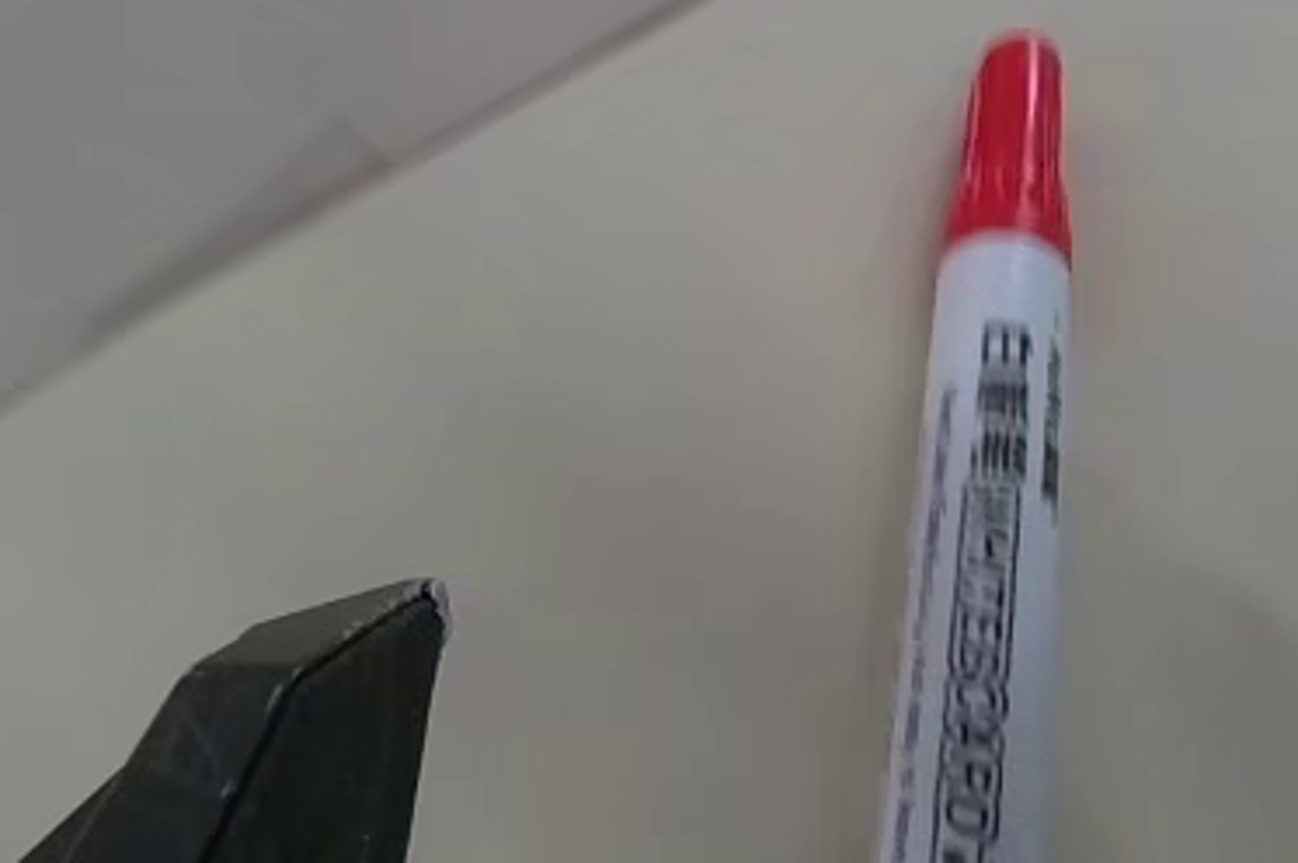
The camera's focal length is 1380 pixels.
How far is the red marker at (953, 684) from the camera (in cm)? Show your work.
Real span ≈ 1.3 cm
Opposite edges: (900, 681), (1053, 692)
Span in the image = √((1053 − 900)² + (692 − 681)²) = 153 px
Depth = focal length × real span / span in the image = 1380 × 1.3 / 153 = 11.7 cm
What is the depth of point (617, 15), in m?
0.172
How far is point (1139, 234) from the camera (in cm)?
15.1
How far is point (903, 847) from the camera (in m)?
0.113
